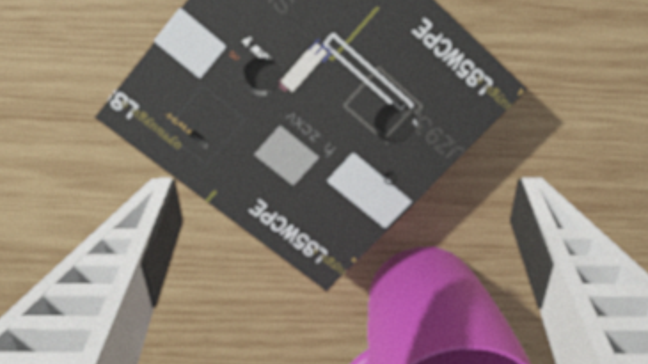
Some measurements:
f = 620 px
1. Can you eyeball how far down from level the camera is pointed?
Approximately 68 deg.
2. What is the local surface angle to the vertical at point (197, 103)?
Approximately 90 deg.
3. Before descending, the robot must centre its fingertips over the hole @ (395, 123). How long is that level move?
Approximately 35 millimetres.
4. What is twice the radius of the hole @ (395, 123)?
Approximately 19 millimetres.
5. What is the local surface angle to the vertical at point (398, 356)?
Approximately 1 deg.
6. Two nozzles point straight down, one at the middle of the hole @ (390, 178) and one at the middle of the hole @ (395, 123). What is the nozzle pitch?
Approximately 26 millimetres.
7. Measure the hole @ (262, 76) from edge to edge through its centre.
Approximately 17 millimetres.
